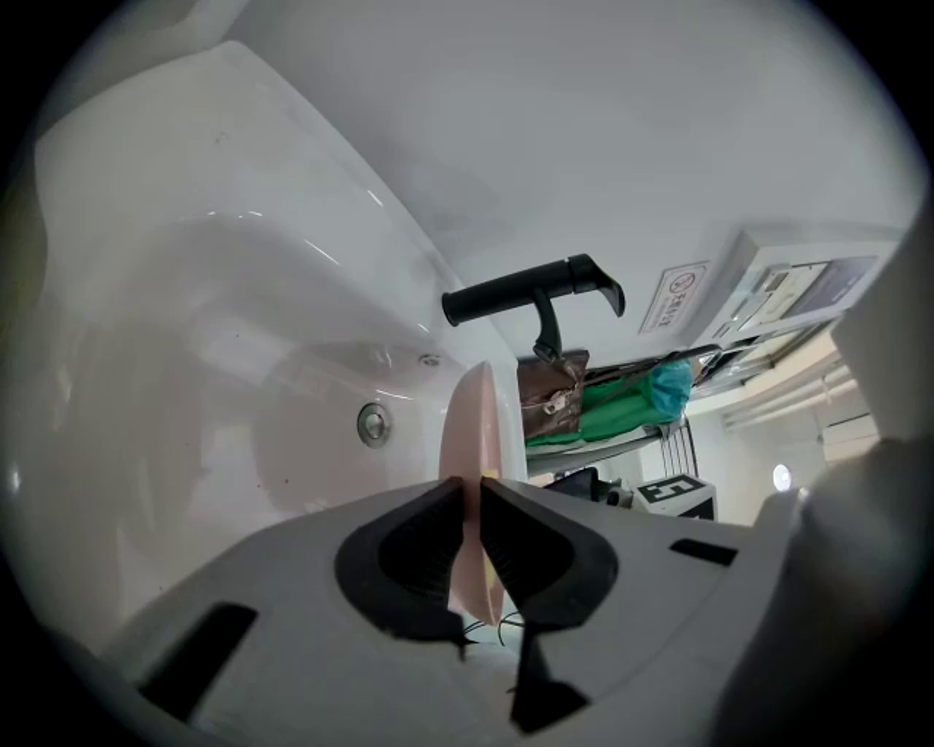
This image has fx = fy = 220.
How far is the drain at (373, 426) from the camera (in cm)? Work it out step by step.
Physical span ≈ 6.0 cm
Edge pixels: (373, 403), (373, 447)
Span in the image = 447 - 403 = 44 px
Depth = focal length × physical span / span in the image = 220 × 6.0 / 44 = 30.0 cm
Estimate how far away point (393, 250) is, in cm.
19.1
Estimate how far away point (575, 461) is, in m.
0.834
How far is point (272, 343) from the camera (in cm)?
17.0
